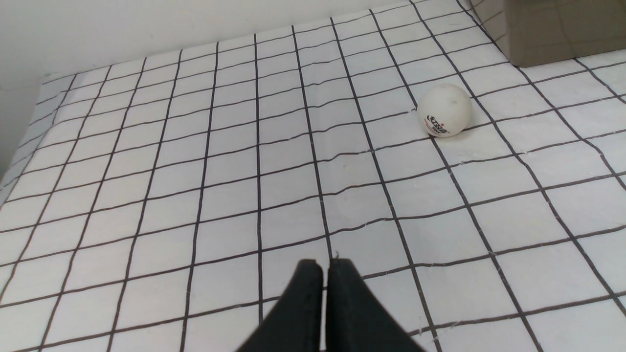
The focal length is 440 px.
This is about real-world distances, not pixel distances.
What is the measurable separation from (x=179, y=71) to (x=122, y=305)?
31.0 cm

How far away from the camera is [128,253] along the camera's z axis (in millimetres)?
313

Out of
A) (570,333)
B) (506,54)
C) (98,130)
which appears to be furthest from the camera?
(98,130)

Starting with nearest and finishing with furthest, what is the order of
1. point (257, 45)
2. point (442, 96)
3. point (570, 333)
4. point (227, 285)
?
1. point (570, 333)
2. point (227, 285)
3. point (442, 96)
4. point (257, 45)

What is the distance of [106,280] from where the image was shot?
29.8 cm

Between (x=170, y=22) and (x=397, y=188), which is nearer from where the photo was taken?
(x=397, y=188)

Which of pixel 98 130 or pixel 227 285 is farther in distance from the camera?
pixel 98 130

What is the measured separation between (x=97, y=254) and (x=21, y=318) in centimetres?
5.9

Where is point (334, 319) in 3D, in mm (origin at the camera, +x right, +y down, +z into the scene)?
(4, 30, 95)

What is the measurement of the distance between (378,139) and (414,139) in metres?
0.03

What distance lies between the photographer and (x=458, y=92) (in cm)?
32.4

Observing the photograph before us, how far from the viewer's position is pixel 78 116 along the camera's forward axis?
0.47 m

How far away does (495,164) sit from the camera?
1.022ft

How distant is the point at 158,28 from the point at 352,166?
0.34 meters

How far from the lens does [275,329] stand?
0.08m

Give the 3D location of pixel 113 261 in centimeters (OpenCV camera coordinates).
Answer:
(-14.1, 5.6, 31.0)

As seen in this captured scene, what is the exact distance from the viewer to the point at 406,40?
46.3 centimetres

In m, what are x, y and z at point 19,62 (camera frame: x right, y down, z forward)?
(-0.365, -0.147, 0.547)

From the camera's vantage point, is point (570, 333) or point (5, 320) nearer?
point (570, 333)

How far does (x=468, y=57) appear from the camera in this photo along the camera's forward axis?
41.6 cm

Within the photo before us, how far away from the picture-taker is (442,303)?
0.798 feet

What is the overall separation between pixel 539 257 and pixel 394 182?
104 millimetres

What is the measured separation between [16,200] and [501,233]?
0.39m
